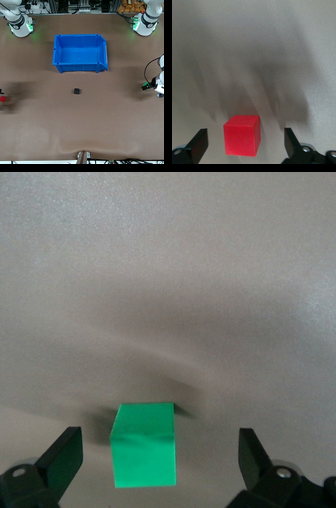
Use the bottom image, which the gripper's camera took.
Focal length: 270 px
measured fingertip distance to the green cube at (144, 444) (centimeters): 3.2
